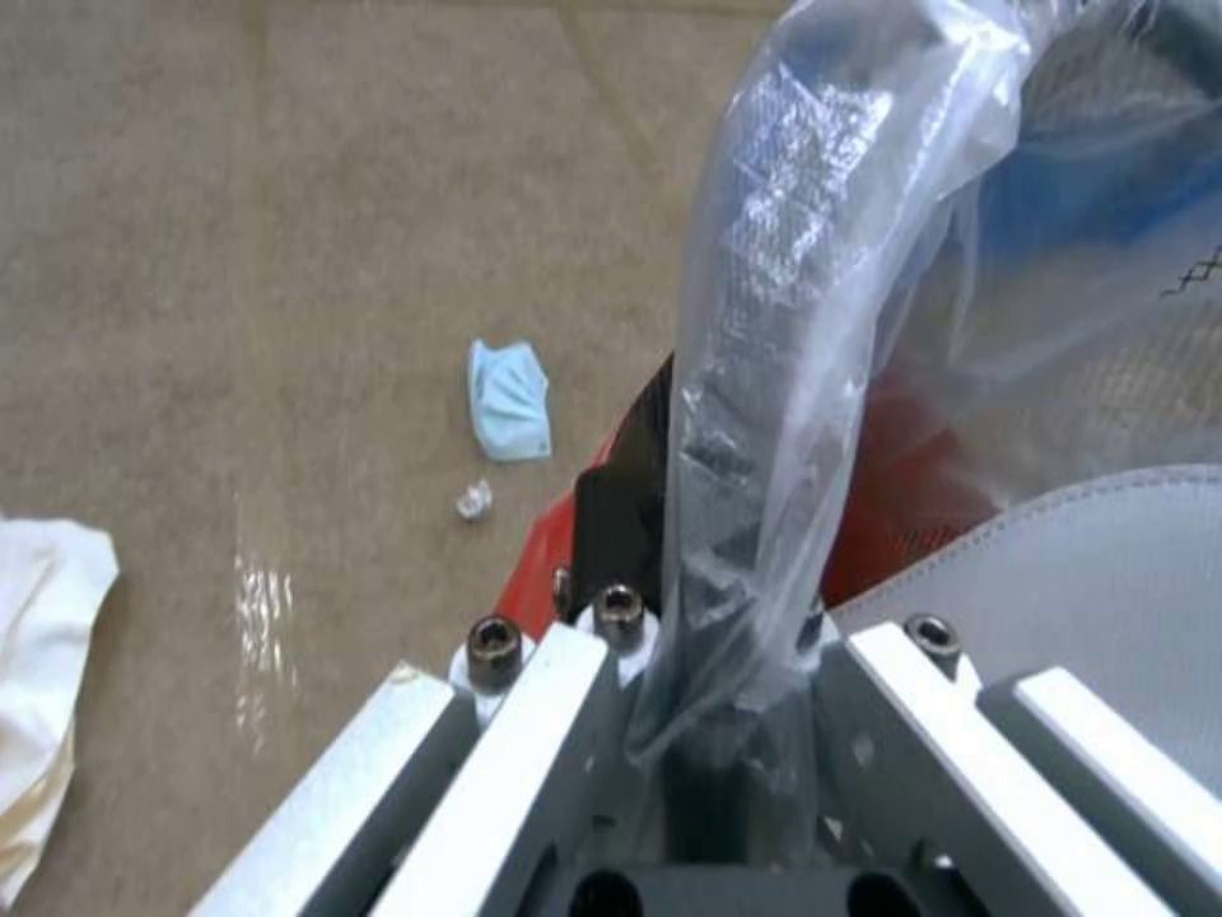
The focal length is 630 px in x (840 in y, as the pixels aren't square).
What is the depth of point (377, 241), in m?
0.767
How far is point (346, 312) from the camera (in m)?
0.699
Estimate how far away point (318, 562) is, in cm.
54.3
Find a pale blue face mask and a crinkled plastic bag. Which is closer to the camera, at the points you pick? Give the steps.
Pale blue face mask: pixel (507, 383), depth ≈ 63.9 cm
Crinkled plastic bag: pixel (956, 326), depth ≈ 17.0 cm
Depths: 17.0 < 63.9
Closer: crinkled plastic bag
